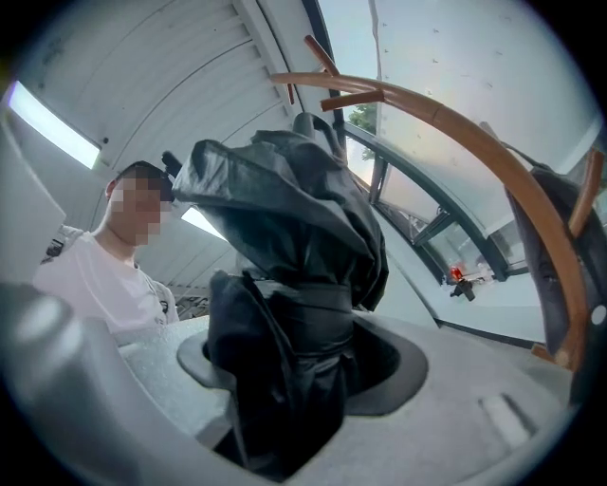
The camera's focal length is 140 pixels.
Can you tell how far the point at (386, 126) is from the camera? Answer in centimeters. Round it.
94
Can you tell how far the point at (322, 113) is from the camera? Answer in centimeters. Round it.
126
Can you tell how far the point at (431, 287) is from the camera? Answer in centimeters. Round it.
138
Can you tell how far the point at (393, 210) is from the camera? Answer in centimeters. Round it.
177
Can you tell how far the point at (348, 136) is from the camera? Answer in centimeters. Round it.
136
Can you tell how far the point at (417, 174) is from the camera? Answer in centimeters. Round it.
92
